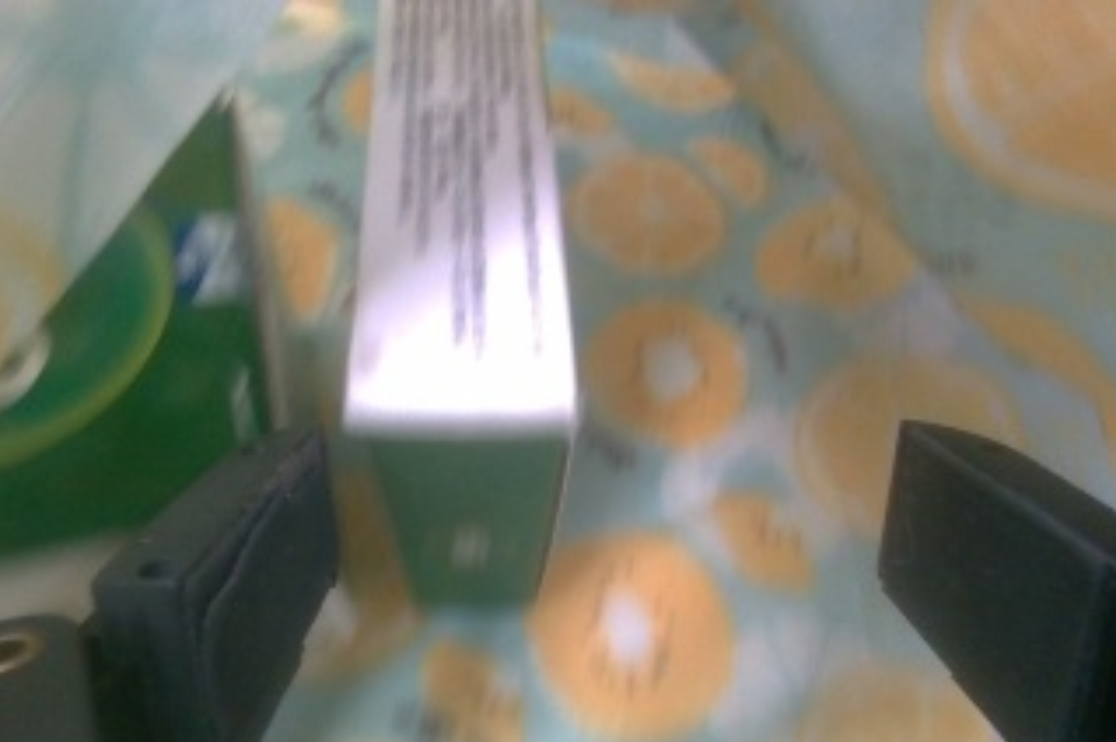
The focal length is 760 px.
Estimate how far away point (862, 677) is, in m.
0.17
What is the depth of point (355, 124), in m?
0.24
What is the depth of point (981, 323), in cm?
21.6
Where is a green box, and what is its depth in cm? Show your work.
Position in the image: (470, 351)
Edges: (355, 302), (568, 302)
Span in pixels = 568 - 355 = 213 px
Physical span ≈ 2.8 cm
Depth = focal length · physical span / span in pixels = 760 · 2.8 / 213 = 10.0 cm
